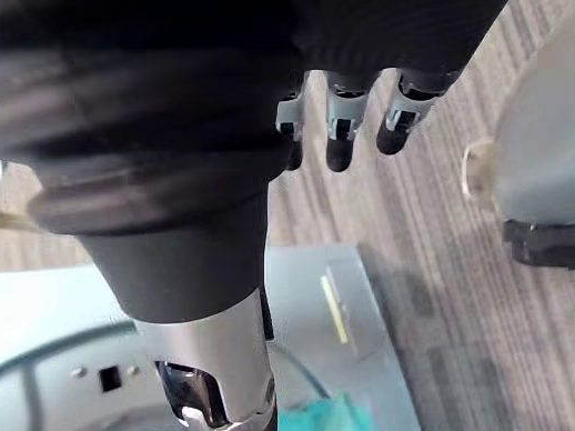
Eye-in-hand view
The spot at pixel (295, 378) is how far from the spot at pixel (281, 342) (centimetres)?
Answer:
distance from the spot at pixel (281, 342) to the spot at pixel (295, 378) is roughly 4.3 centimetres
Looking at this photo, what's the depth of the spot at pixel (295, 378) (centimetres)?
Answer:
Seen from the camera, the spot at pixel (295, 378) lies at a depth of 37.5 centimetres.
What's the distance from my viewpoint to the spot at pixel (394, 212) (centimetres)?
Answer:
Seen from the camera, the spot at pixel (394, 212) lies at a depth of 54.5 centimetres.
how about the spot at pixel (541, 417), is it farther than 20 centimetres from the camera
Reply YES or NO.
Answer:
YES
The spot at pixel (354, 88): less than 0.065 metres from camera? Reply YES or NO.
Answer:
NO
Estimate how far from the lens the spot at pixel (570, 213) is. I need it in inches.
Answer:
The spot at pixel (570, 213) lies at roughly 6.9 inches from the camera.
